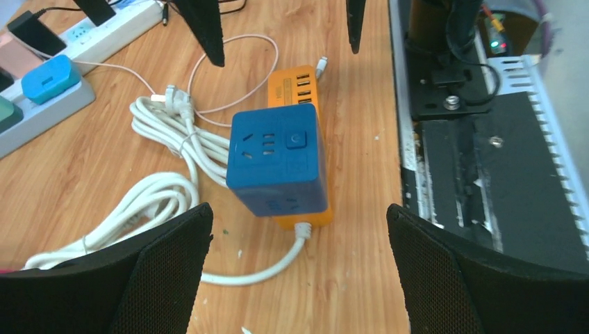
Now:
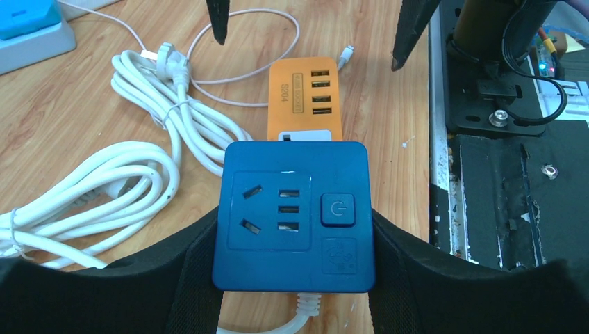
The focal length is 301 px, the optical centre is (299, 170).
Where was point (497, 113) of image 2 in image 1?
[449, 99]
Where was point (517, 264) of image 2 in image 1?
[474, 221]
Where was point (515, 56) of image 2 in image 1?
[461, 45]
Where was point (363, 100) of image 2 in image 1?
[339, 104]
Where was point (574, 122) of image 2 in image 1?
[517, 94]
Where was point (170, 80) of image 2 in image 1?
[178, 115]
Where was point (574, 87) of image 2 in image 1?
[520, 61]
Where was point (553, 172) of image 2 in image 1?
[498, 141]
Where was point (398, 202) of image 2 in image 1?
[375, 186]
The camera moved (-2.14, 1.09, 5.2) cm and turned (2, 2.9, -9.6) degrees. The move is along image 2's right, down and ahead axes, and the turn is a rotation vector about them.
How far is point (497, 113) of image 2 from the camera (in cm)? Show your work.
Same point in image 1: (449, 99)
Lens distortion: small
With the camera's turn undone = (449, 99) rotated by (-2, -2.9, 9.6) degrees = (438, 135)
Parallax in x = 438 - 497 = -59 px
Pixels from centre = 438 - 299 = 139 px
Depth = (focal length * move right - pixels from centre * move ahead) / parallax = (301 * (-2.14) - 139 * 5.2) / (-59) = (-644.14 - 722.8) / (-59) = -1366.94 / (-59) = 23.2 cm
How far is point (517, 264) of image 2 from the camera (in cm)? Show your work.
Same point in image 1: (474, 221)
Lens distortion: small
With the camera's turn undone = (474, 221) rotated by (-2, -2.9, 9.6) degrees = (444, 257)
Parallax in x = 444 - 517 = -73 px
Pixels from centre = 444 - 299 = 145 px
Depth = (focal length * move right - pixels from centre * move ahead) / parallax = (301 * (-2.14) - 145 * 5.2) / (-73) = (-644.14 - 754) / (-73) = -1398.14 / (-73) = 19.2 cm
